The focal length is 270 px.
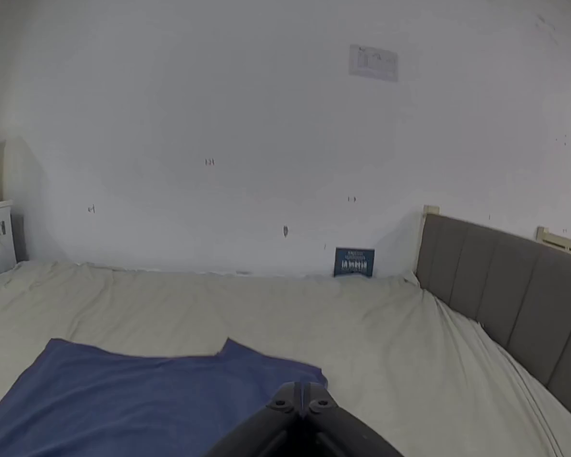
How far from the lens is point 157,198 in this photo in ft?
3.775

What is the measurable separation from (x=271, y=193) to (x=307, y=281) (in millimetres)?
396

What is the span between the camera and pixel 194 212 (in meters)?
1.160

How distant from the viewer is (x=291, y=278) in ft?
3.575

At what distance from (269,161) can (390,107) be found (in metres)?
0.582

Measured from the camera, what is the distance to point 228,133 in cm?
111.2

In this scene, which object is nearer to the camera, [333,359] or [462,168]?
[333,359]

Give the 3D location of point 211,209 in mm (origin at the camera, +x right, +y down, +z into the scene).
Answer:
(-318, -85, 1158)

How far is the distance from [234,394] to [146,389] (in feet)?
0.559

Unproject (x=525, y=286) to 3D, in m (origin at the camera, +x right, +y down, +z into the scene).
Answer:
(0.539, 0.112, 0.446)

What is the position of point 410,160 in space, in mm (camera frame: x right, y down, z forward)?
(547, -319, 1118)

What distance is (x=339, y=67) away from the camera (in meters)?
1.065

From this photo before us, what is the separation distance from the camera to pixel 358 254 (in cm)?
117.9

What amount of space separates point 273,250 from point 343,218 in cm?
33.2

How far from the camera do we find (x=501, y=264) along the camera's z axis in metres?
0.548

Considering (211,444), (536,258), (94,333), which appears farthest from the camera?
(94,333)

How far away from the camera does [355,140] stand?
1.113m

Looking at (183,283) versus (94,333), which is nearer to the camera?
(94,333)

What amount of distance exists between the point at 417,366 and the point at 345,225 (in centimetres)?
74.9

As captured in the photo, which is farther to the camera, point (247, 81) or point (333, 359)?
point (247, 81)

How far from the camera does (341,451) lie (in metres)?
0.056

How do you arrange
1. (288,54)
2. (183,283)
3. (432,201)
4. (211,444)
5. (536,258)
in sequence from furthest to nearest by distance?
(432,201)
(288,54)
(183,283)
(536,258)
(211,444)

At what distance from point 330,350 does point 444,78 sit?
4.254 feet
